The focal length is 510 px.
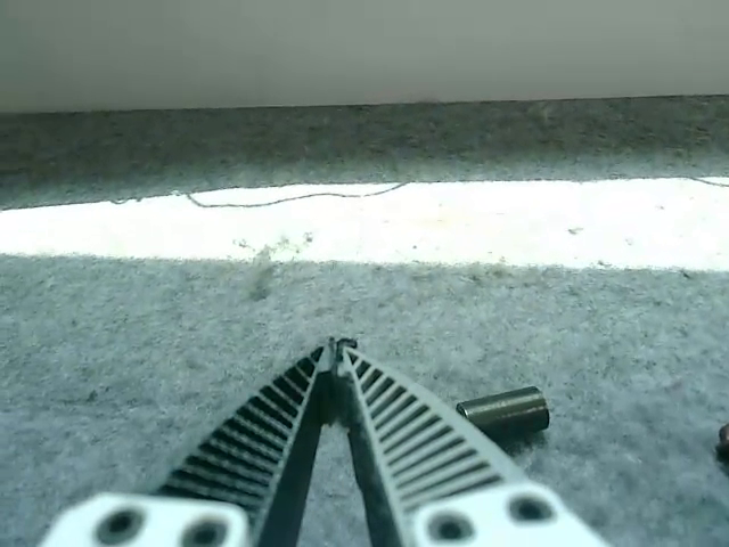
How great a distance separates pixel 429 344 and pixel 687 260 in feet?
0.52

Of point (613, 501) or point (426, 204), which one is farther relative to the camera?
point (426, 204)

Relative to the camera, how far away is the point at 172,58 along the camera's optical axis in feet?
1.42

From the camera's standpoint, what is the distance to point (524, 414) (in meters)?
0.21

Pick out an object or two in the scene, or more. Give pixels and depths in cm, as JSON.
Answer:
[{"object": "loose sleeve", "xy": [504, 409], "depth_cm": 21.0}]

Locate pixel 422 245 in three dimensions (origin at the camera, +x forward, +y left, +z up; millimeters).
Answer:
(309, -35, 17)

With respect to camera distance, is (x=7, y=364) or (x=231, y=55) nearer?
(x=7, y=364)

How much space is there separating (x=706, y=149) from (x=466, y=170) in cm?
17.6

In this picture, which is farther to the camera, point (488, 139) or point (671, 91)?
point (671, 91)

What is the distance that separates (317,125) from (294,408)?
350mm

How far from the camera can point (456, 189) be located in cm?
34.9

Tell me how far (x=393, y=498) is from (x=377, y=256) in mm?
224

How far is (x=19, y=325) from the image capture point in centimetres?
27.5

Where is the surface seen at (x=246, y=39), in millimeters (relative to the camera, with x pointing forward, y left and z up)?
(418, 96, 190)

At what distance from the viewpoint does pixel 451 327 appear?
10.30 inches

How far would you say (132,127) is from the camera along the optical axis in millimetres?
434

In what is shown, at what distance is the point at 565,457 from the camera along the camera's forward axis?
0.21 m

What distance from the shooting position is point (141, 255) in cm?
31.3
